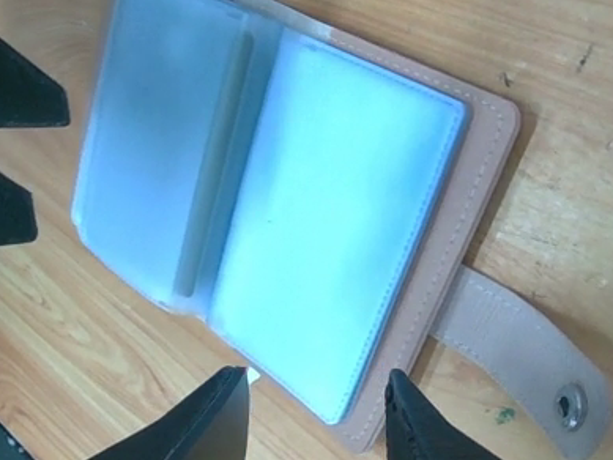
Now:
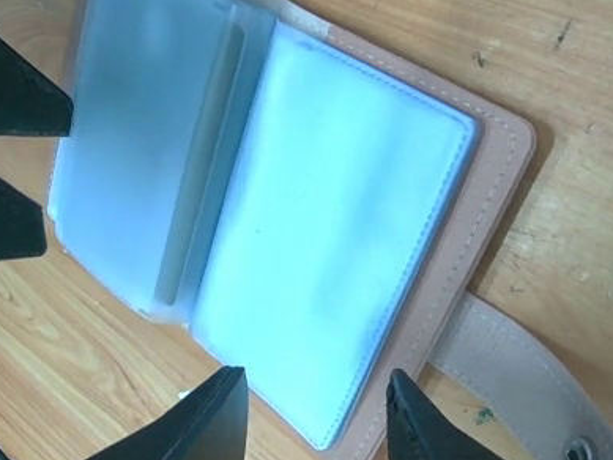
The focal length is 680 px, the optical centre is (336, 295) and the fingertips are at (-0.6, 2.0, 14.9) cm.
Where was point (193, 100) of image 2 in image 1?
[208, 100]
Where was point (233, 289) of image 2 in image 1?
[248, 278]
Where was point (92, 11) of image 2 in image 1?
[117, 25]
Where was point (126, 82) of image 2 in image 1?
[150, 91]
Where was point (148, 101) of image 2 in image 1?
[169, 106]
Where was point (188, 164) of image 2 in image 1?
[204, 161]
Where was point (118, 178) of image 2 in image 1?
[140, 178]
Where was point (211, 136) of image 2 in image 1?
[226, 133]
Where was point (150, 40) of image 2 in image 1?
[173, 52]
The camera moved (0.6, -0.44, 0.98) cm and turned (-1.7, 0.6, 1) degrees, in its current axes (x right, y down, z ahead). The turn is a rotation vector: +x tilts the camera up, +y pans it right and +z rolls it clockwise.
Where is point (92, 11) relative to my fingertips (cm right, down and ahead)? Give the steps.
Match in image 1: (117, 25)
Lens distortion: small
Corrected for the turn = (117, 25) rotated by (1.7, -0.6, -1) degrees = (101, 4)
Disparity in x = 101 - 92 = 9 px, too small to triangulate
Depth ~ 20.7 cm
Right of the camera = (x - centre x) * depth / focal length = (92 - 336) * 20.7 / 680 = -7.4 cm
Down from the camera = (y - centre y) * depth / focal length = (11 - 295) * 20.7 / 680 = -8.6 cm
Offset = (right, down, depth) - fingertips = (-7.4, -8.6, 20.7) - (-0.6, 2.0, 14.9) = (-6.8, -10.6, 5.8) cm
Would the fingertips close on that exact spot? no
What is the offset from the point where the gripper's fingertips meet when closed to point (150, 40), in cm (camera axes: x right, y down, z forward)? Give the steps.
Match in image 1: (173, 52)
Lens distortion: small
Corrected for the turn = (173, 52) rotated by (1.7, -0.6, -1) degrees = (159, 31)
Disparity in x = 159 - 150 = 9 px, too small to triangulate
Depth ~ 19.5 cm
Right of the camera = (x - centre x) * depth / focal length = (150 - 336) * 19.5 / 680 = -5.3 cm
Down from the camera = (y - centre y) * depth / focal length = (40 - 295) * 19.5 / 680 = -7.3 cm
Offset = (right, down, depth) - fingertips = (-5.3, -7.3, 19.5) - (-0.6, 2.0, 14.9) = (-4.7, -9.3, 4.6) cm
Would the fingertips close on that exact spot? no
